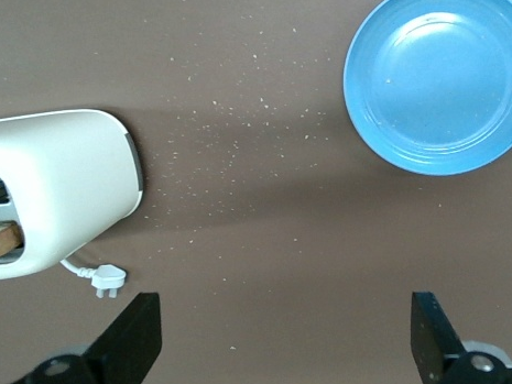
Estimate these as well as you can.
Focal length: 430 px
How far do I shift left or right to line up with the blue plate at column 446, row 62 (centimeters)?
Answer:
14.7 centimeters right
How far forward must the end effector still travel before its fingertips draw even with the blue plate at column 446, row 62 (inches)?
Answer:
11.4 inches
